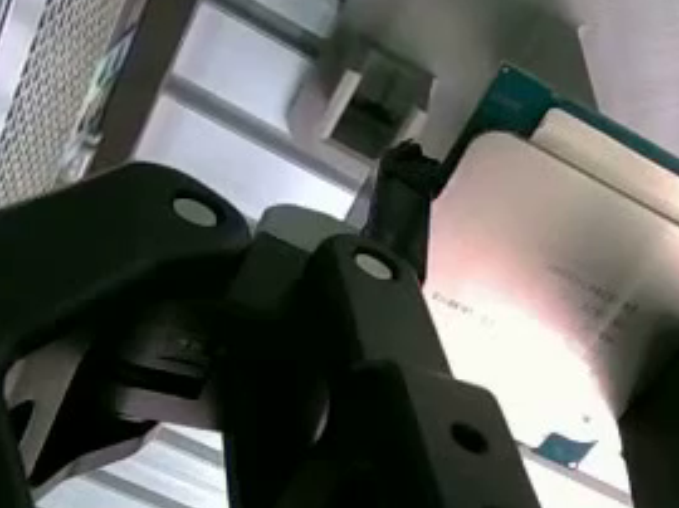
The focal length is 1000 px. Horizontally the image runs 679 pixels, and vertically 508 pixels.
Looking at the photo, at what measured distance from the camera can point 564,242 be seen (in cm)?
15.1

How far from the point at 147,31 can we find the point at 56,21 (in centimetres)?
12.0

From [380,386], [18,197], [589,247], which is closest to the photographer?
[380,386]

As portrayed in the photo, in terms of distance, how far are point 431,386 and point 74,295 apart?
0.034 metres

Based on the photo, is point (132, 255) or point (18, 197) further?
point (18, 197)

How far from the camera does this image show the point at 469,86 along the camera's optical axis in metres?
0.369

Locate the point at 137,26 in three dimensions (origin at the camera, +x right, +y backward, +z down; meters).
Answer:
(-0.068, -0.362, -0.077)

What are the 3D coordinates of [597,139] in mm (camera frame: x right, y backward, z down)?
(40, -155, -18)

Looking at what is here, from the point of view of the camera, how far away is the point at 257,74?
37.5 centimetres

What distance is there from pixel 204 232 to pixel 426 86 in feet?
0.849

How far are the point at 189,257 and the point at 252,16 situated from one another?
270mm

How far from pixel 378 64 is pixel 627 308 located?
224 millimetres

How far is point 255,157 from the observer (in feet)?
1.290

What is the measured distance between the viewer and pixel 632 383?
152 mm

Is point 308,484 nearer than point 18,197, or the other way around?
point 308,484

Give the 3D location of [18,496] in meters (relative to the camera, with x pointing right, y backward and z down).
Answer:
(-0.023, -0.073, 0.017)

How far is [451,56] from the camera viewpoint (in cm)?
36.4

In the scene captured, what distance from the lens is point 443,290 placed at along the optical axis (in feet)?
0.498

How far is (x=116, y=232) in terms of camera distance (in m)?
0.106

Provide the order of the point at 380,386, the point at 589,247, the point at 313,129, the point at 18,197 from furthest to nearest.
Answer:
the point at 313,129, the point at 18,197, the point at 589,247, the point at 380,386

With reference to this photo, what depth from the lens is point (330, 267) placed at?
11.3cm
